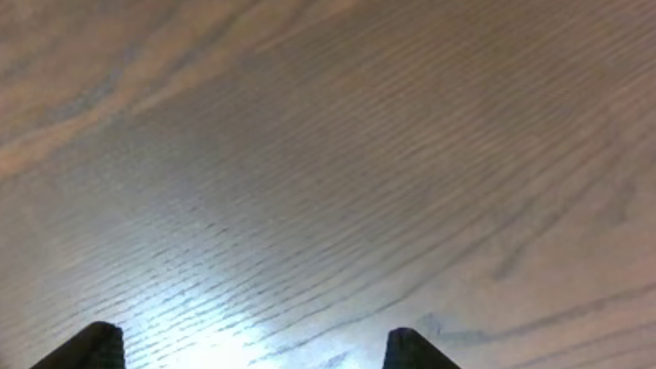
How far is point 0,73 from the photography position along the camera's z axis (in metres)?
0.262

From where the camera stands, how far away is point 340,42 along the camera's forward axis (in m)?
0.290

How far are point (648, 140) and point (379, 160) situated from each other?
154mm

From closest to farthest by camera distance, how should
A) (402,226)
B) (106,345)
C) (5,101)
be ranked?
(106,345)
(5,101)
(402,226)

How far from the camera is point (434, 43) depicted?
0.299 metres

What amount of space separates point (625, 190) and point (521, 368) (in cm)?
12.2

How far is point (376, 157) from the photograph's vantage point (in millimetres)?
306

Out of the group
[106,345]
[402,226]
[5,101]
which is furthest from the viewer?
[402,226]

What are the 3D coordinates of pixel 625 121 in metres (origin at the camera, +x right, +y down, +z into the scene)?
(0.165, -0.036, 0.325)

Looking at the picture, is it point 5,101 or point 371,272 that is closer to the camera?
point 5,101

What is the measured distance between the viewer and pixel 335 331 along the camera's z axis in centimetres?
32.4

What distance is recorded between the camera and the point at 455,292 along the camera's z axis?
33.1 cm

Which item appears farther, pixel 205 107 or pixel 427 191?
pixel 427 191

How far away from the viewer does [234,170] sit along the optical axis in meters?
0.294

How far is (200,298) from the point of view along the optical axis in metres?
0.307

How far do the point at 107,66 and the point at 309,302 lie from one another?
0.175 meters

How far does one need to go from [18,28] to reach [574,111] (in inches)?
12.09

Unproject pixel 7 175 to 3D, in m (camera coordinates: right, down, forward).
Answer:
(-0.177, -0.005, 0.273)

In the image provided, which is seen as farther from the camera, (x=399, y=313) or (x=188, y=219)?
(x=399, y=313)

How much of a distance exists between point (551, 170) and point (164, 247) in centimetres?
22.5

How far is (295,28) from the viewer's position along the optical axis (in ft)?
0.933

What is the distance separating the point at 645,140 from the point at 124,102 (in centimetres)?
29.4

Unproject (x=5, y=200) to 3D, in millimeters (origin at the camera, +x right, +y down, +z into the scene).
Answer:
(-180, 9, 276)
